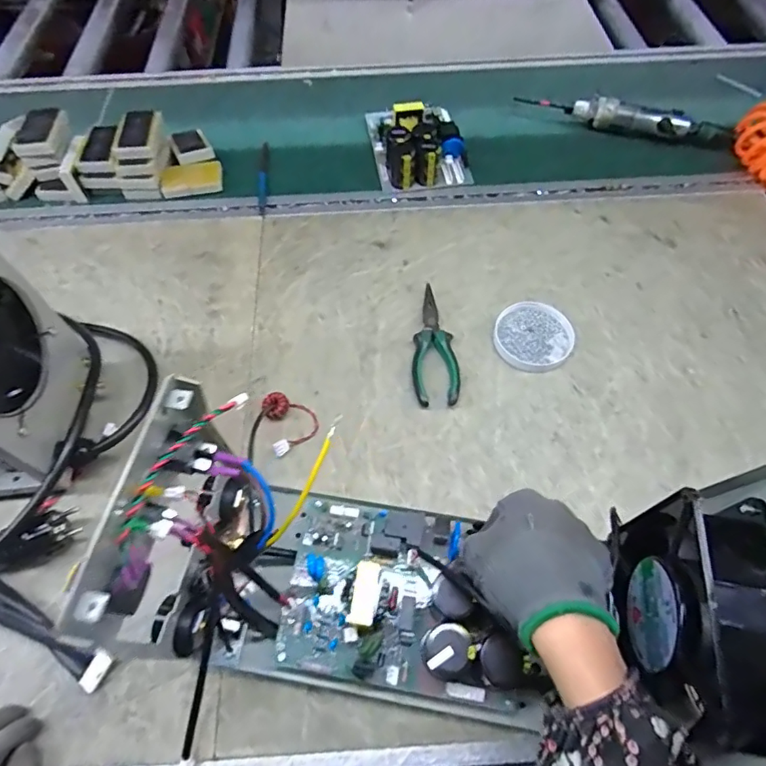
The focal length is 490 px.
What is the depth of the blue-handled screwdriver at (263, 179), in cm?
71.0
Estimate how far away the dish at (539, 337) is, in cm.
56.6
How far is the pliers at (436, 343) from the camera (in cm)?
56.0
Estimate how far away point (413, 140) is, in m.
0.691
